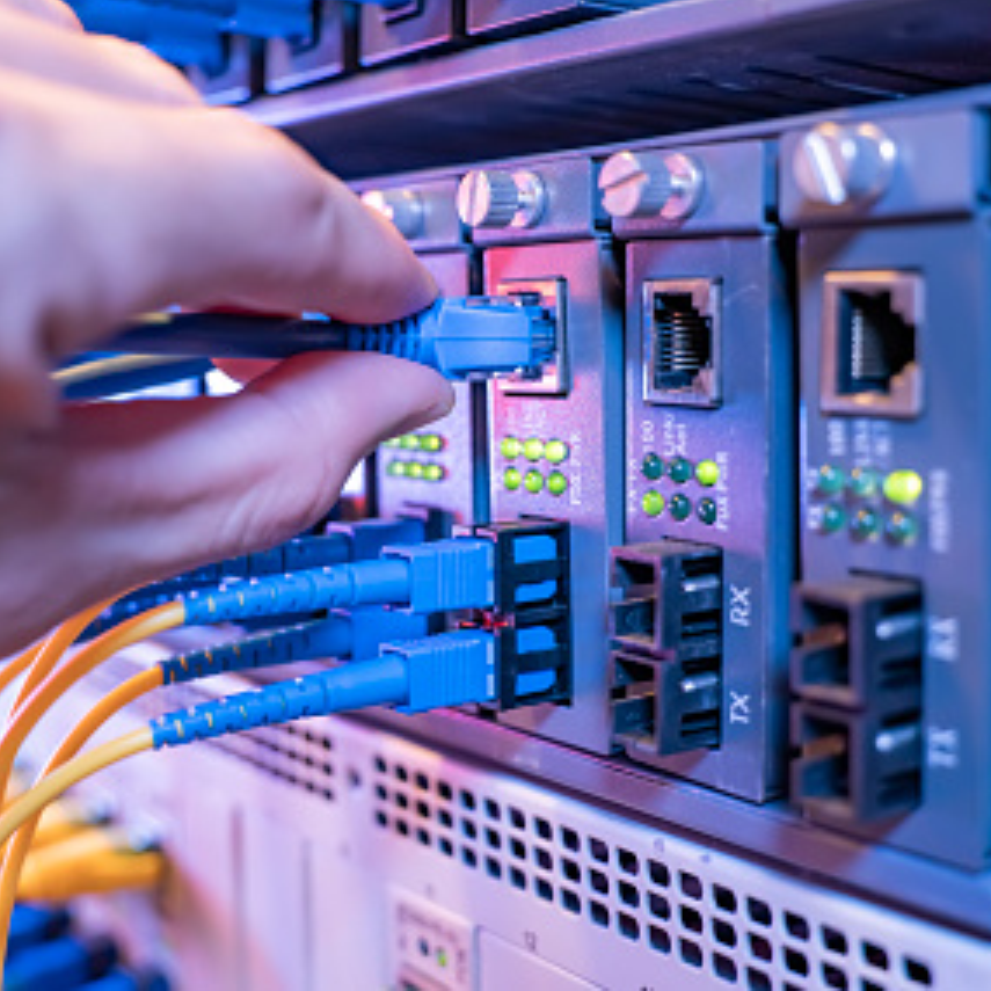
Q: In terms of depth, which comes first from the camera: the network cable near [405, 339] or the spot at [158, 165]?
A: The spot at [158, 165].
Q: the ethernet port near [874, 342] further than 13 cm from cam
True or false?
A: True.
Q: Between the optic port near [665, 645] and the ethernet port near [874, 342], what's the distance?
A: 4.4 cm.
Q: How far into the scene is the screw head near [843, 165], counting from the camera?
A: 22.1 cm.
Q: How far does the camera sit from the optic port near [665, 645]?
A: 24.1 cm.
